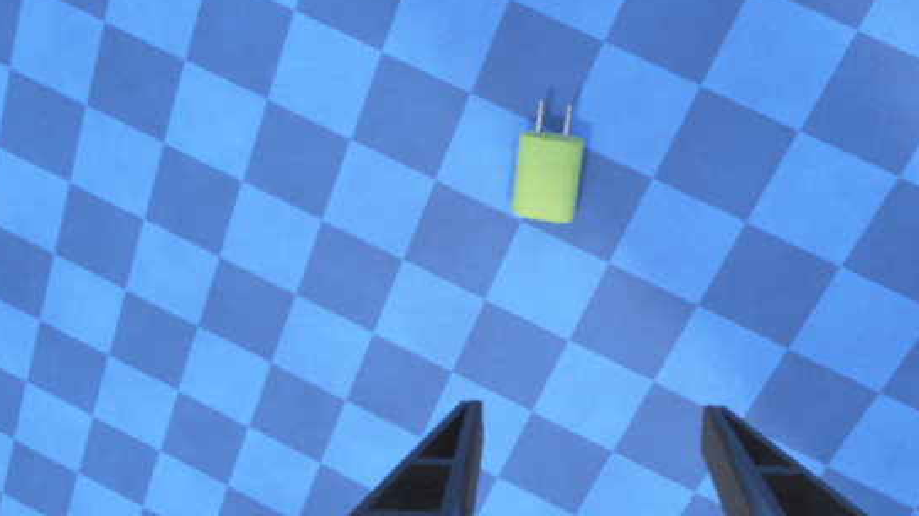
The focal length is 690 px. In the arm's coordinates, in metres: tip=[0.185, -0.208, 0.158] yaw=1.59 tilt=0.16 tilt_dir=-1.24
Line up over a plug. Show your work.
Plug: pixel (547, 172)
Going straight down, the gripper lands at: (628, 171)
Offset right in the image ≈ -0.037 m
Offset up in the image ≈ 0.002 m
Image right, in the arm's axes = (cos(yaw), sin(yaw)) = (cos(1.59), sin(1.59)) = (-0.019, 1.000)
Image up, in the arm's axes = (-sin(yaw), cos(yaw)) = (-1.000, -0.019)
Move = offset right × image right + offset up × image up = -0.037 × (-0.019, 1.000) + 0.002 × (-1.000, -0.019) = (-0.001, -0.037) m
Target = tip + move = (0.185, -0.208) + (-0.001, -0.037) = (0.184, -0.245) m
Distance to move = √((-0.001)² + (-0.037)²) = 0.037 m
Lined up before moving (within 0.02 m)? 0.037 ≥ 0.02, so no
